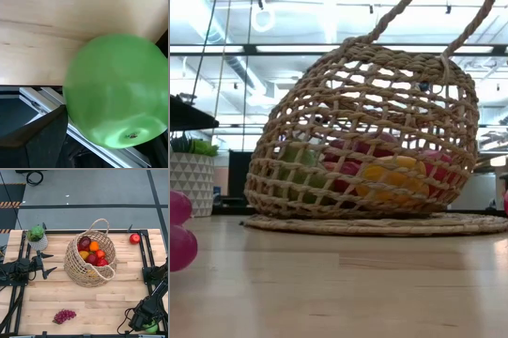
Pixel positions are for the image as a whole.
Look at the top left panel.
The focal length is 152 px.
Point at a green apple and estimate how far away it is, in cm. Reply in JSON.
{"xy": [119, 88], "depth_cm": 7.8}
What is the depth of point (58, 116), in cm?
8.5
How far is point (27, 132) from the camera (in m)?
0.065
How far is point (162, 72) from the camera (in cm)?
8.3
